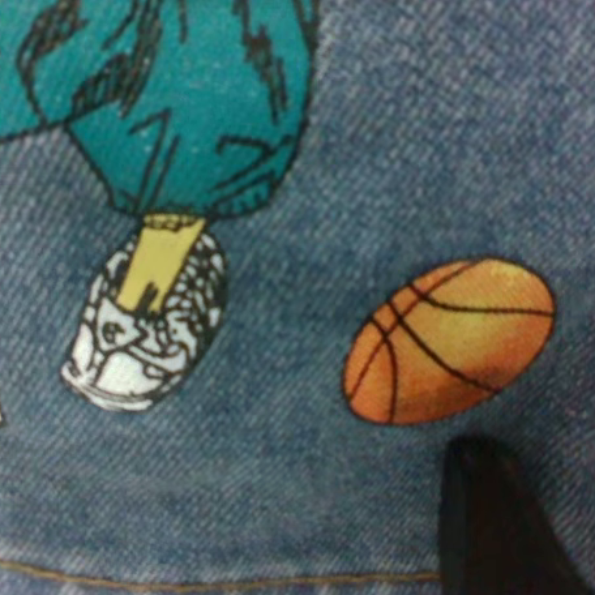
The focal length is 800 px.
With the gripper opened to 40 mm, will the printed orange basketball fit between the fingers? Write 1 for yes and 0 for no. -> 1
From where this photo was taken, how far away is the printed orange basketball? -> 102 mm.
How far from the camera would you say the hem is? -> 122 mm.
